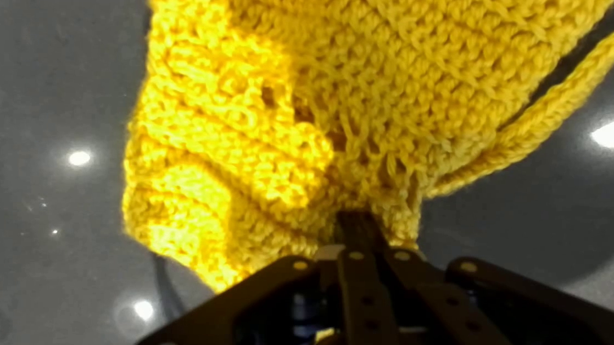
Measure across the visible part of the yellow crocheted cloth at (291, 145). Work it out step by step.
Physical size ≈ 16.9 cm
Opposite edges: (127, 145), (537, 145)
Size in pixels = 537 - 127 = 410 px
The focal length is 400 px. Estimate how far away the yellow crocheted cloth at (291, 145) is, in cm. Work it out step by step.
Distance from the camera = focal length * physical size / size in pixels = 400 * 16.9 / 410 = 16.5 cm
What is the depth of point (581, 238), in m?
0.173
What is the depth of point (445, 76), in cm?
14.8
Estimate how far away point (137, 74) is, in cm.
20.3
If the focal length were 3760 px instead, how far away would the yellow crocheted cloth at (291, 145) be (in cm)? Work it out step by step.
Distance from the camera = focal length * physical size / size in pixels = 3760 * 16.9 / 410 = 155.0 cm
